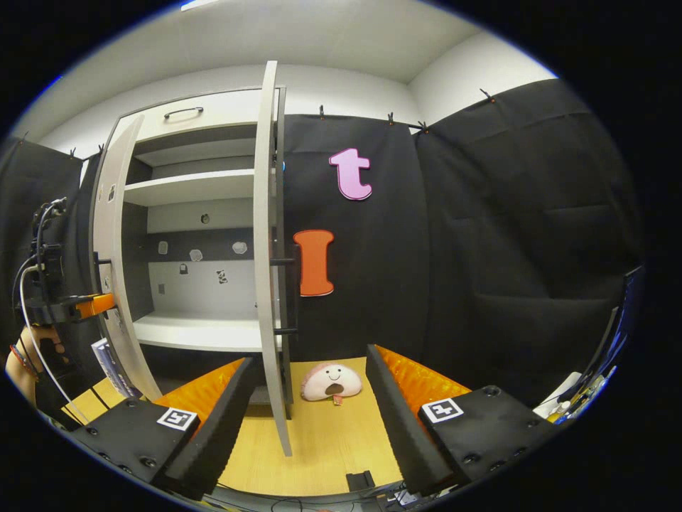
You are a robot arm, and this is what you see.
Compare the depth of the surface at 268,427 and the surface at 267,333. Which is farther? Farther: the surface at 268,427
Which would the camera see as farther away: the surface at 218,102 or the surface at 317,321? The surface at 317,321, by depth.
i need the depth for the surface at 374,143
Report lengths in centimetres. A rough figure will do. Maybe 98 cm.
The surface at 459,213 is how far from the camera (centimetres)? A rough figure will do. Around 89 cm.
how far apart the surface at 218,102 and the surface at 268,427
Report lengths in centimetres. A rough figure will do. Around 111 cm, point to point.
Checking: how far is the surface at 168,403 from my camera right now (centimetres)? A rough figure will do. Estimated at 6 cm.
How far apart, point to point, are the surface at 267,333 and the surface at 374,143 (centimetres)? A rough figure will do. 107 cm
